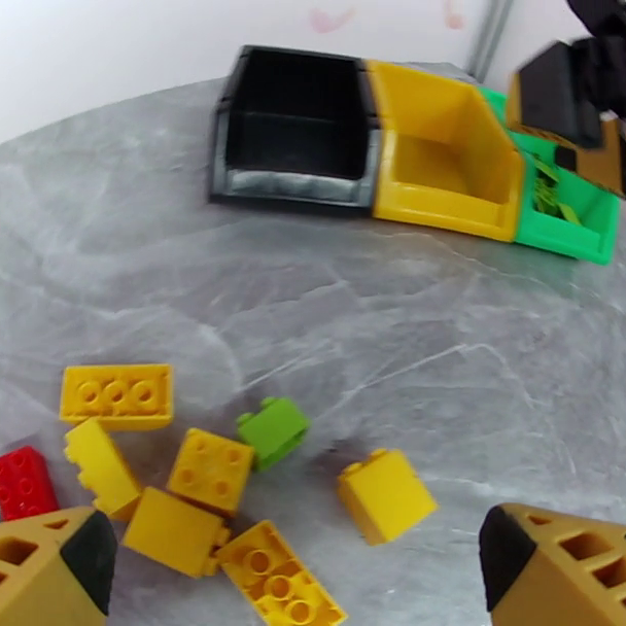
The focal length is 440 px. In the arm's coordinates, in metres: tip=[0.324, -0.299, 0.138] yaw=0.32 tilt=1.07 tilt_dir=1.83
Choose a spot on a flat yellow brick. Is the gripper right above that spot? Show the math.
Flat yellow brick: pixel (117, 394)
Going straight down, the gripper lands at: (275, 556)
Offset right in the image ≈ -0.089 m
Offset up in the image ≈ 0.080 m
Image right, in the arm's axes = (cos(yaw), sin(yaw)) = (cos(0.32), sin(0.32)) = (0.949, 0.315)
Image up, in the arm's axes = (-sin(yaw), cos(yaw)) = (-0.315, 0.949)
Move = offset right · image right + offset up · image up = -0.089 · (0.949, 0.315) + 0.080 · (-0.315, 0.949) = (-0.110, 0.048) m
New position = tip + move = (0.324, -0.299) + (-0.110, 0.048) = (0.214, -0.251) m
Distance to move = √((-0.110)² + 0.048²) = 0.120 m
Lined up (within 0.02 m)? 0.120 ≥ 0.02, so no
